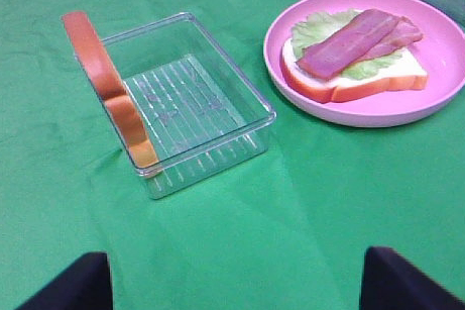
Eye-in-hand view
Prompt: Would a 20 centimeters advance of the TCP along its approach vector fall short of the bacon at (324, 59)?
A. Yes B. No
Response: A. Yes

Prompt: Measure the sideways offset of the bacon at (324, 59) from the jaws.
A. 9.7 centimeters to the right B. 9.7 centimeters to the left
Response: A. 9.7 centimeters to the right

